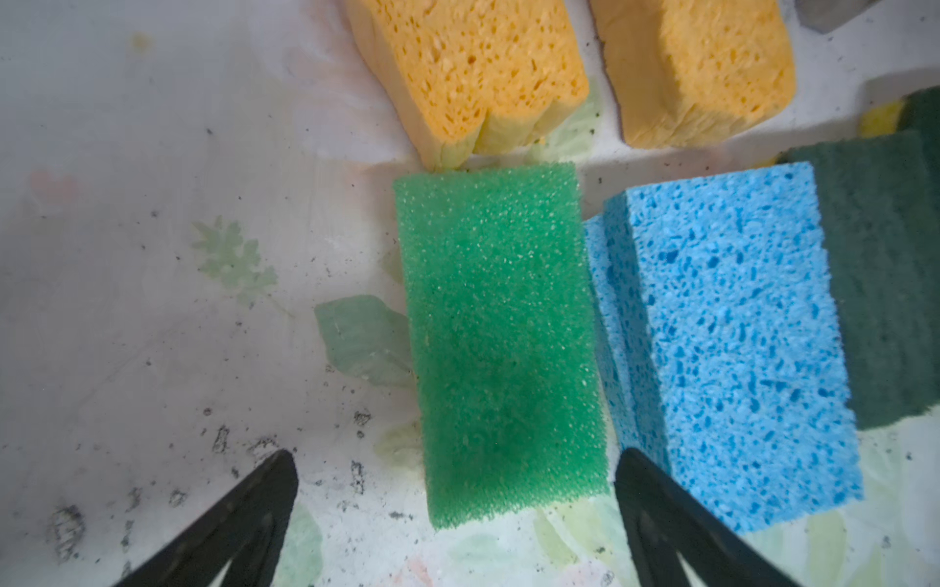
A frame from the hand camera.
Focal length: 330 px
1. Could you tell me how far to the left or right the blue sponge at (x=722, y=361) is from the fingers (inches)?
3.7 to the right
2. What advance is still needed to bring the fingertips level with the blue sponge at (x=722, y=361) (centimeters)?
3.0
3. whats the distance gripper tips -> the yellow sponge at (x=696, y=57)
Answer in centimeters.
15.4
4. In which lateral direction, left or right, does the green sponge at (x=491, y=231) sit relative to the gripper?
right
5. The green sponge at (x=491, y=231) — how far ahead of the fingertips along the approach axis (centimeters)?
5.0
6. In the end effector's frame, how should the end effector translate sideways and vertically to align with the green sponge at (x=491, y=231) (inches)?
0.5 to the right, then 2.0 up
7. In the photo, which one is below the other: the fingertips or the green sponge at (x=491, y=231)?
the fingertips
